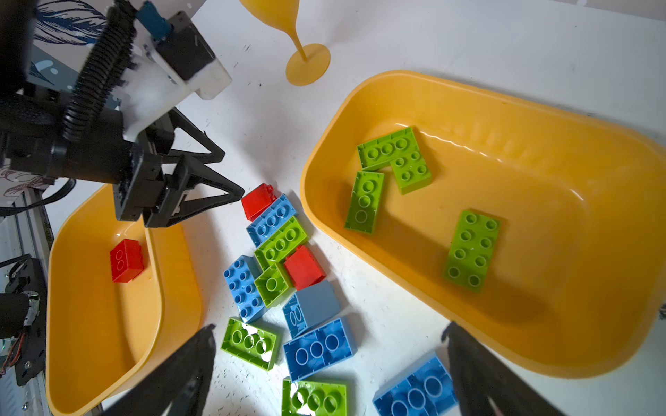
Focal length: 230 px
If the right half of the photo were blacked out, could you still see the green brick near column 477, row 230?
no

Hooking the green brick near column 477, row 230 and towing it rightward across the picture would take it which way, away from the centre or toward the centre?
away from the centre

